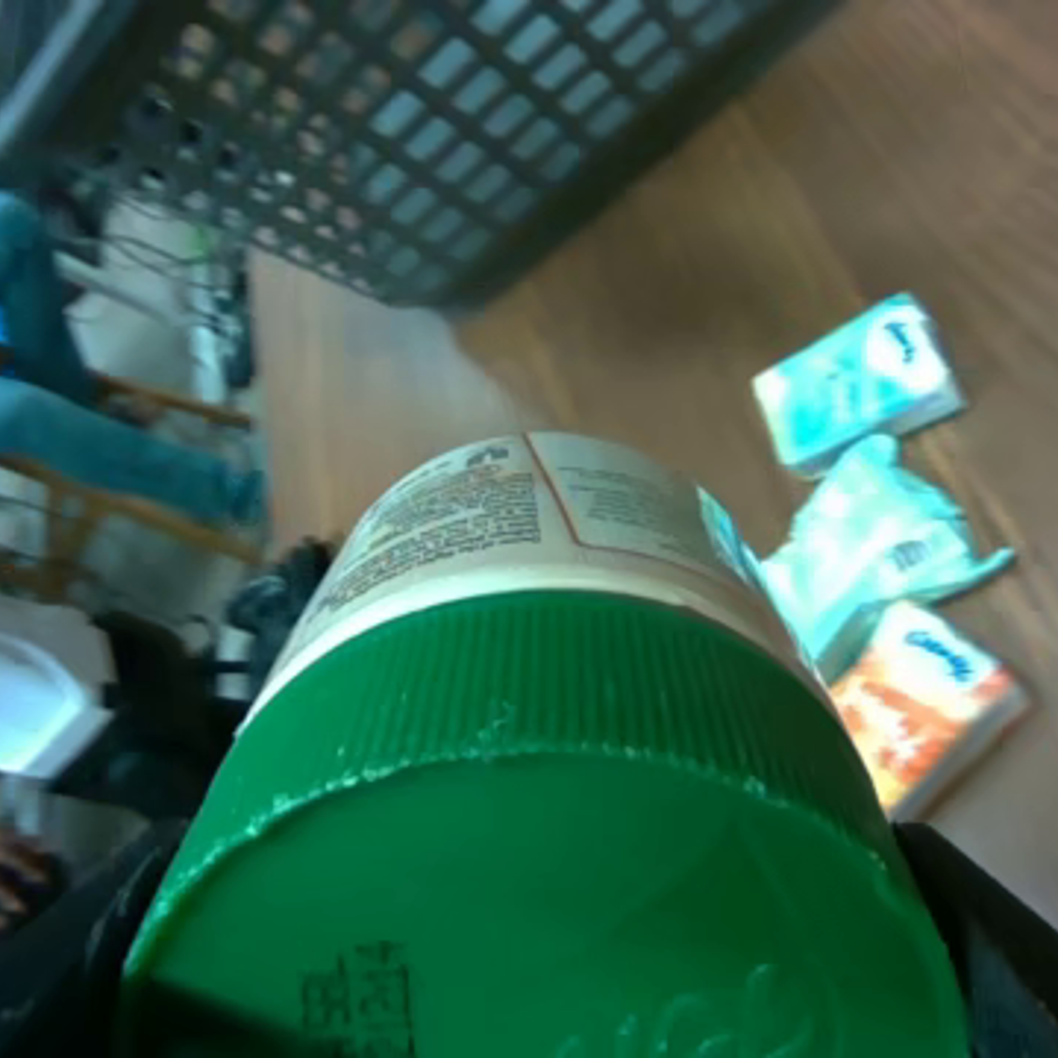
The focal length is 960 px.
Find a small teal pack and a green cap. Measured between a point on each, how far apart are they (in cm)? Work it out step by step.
Small teal pack: at (862, 383), depth ≈ 39.2 cm
Green cap: at (536, 853), depth ≈ 6.8 cm
Difference across the image ≈ 14.7 cm
Depth difference = 39.2 - 6.8 = 32.4 cm
Distance = √(difference across the image² + depth difference²) = √(14.7² + 32.4²) = 35.6 cm
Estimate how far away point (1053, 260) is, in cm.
39.0
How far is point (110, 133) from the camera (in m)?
0.426
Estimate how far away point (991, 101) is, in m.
0.433
